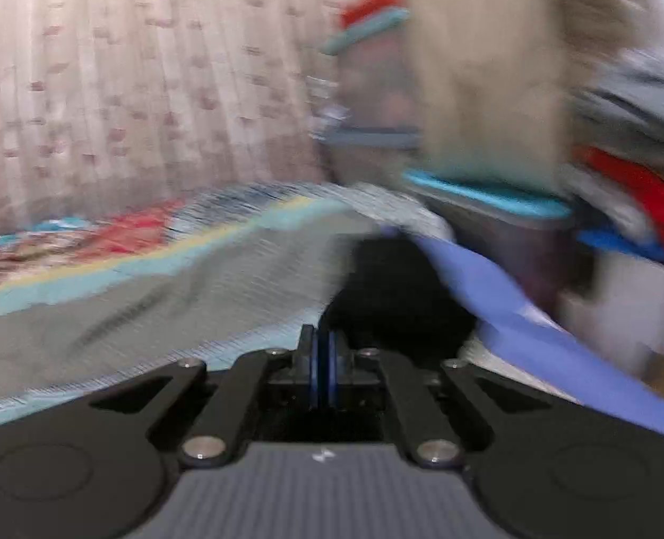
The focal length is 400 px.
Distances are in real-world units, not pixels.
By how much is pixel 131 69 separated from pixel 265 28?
42.3 centimetres

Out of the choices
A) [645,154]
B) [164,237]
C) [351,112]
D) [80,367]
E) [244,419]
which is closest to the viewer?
[244,419]

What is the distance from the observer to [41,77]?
85.9 cm

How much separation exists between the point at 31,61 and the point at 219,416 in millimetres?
1349

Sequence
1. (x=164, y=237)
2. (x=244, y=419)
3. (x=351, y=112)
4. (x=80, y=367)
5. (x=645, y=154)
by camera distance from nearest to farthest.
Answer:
(x=244, y=419) → (x=645, y=154) → (x=80, y=367) → (x=164, y=237) → (x=351, y=112)

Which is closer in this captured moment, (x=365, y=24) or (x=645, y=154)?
(x=645, y=154)

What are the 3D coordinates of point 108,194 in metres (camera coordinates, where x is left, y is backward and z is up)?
(0.692, -1.075, 0.224)

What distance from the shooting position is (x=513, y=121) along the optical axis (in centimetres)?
43.8

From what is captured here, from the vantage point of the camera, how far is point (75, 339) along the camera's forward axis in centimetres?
49.9

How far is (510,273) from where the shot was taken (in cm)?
50.6

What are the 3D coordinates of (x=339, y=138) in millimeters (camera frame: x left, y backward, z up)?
(-21, -1060, 364)

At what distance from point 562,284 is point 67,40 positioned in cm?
136.5

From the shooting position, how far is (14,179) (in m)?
0.927

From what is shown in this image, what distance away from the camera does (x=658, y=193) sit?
28.6cm

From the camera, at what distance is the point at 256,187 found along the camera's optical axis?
0.897 metres

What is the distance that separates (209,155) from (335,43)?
0.501 meters

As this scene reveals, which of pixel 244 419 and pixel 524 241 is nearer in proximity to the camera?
pixel 244 419

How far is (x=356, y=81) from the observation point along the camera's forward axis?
95.4 cm

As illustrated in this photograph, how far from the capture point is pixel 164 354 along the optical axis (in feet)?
1.554

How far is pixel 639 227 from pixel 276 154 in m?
1.054

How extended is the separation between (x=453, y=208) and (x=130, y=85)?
98.6cm

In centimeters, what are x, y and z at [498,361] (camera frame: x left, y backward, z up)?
(-17.7, -38.9, -9.9)

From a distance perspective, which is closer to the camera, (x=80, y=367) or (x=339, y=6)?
(x=80, y=367)
